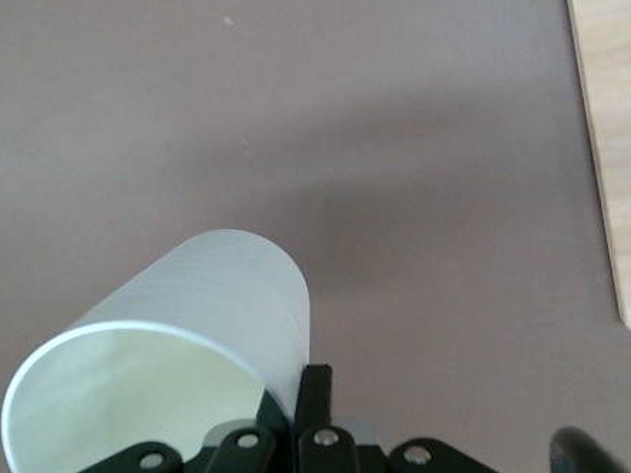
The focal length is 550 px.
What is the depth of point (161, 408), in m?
0.183
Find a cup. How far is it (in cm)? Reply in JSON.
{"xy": [177, 355], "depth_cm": 19.5}
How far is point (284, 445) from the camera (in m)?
0.129
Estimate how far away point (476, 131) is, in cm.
37.8
